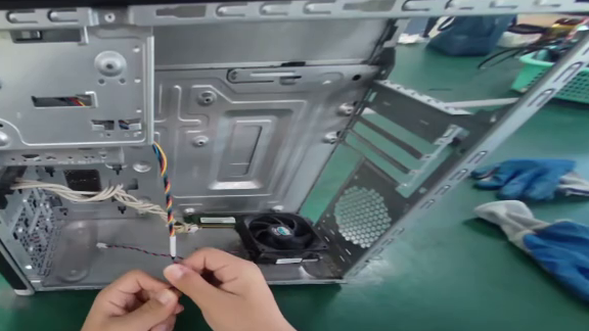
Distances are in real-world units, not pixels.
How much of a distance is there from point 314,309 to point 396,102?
30.0 cm

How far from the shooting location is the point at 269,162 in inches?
17.95

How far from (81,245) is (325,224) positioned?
338 millimetres

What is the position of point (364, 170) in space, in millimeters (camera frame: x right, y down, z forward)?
(68, 10, 425)

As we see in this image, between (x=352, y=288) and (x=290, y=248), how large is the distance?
0.367 ft

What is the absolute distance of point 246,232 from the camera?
41.0 centimetres

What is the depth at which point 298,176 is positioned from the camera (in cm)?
49.4

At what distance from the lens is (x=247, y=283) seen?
0.253m

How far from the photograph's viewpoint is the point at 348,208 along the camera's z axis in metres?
0.448

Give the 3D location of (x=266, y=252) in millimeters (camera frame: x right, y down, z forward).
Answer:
(-26, 133, 385)

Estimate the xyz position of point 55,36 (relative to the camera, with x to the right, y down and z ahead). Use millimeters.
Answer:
(-112, -89, 141)

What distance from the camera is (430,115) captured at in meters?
0.356

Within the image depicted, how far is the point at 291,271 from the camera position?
0.426m

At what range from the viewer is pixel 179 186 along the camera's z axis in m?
0.428

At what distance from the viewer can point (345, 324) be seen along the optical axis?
0.384 meters

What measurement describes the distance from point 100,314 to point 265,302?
137 mm
